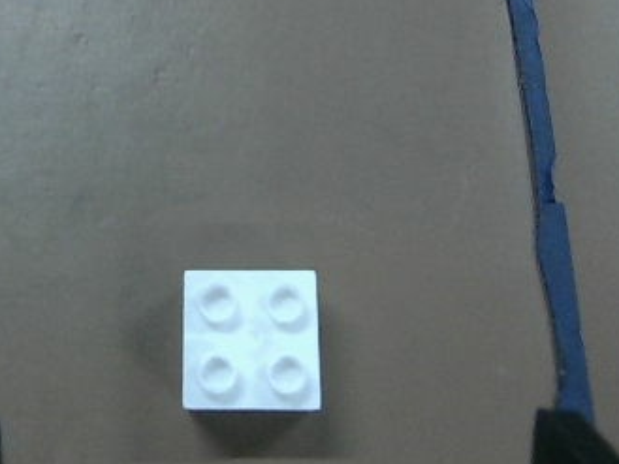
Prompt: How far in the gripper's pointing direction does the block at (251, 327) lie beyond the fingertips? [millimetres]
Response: About 45 millimetres.

